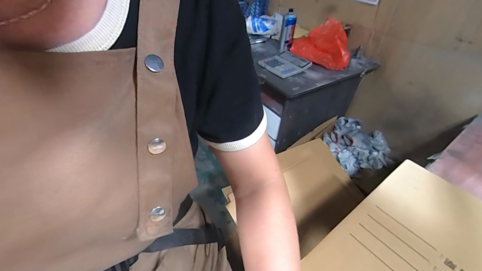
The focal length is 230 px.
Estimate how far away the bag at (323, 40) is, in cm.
103.8
